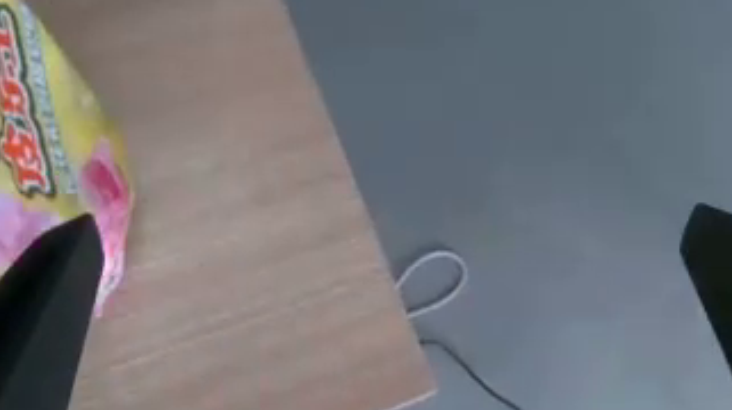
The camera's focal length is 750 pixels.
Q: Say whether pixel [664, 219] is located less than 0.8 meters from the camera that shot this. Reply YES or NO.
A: NO
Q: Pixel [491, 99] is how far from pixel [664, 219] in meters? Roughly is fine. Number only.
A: 0.4
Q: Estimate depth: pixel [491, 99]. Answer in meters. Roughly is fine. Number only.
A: 1.4
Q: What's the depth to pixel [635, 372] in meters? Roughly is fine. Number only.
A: 1.3
